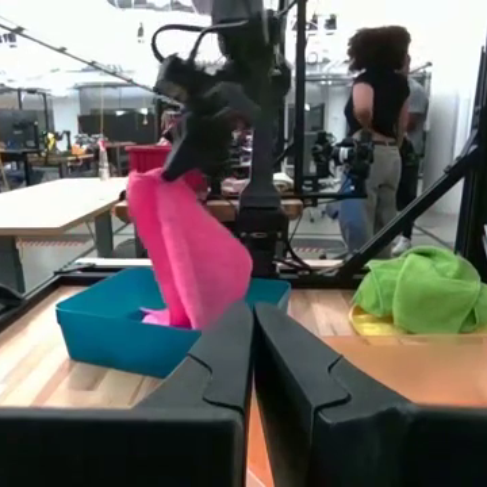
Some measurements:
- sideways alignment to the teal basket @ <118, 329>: 11.6 centimeters left.
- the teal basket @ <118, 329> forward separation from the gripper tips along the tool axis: 31.7 centimeters.
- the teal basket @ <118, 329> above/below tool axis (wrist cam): 18.9 centimeters down.
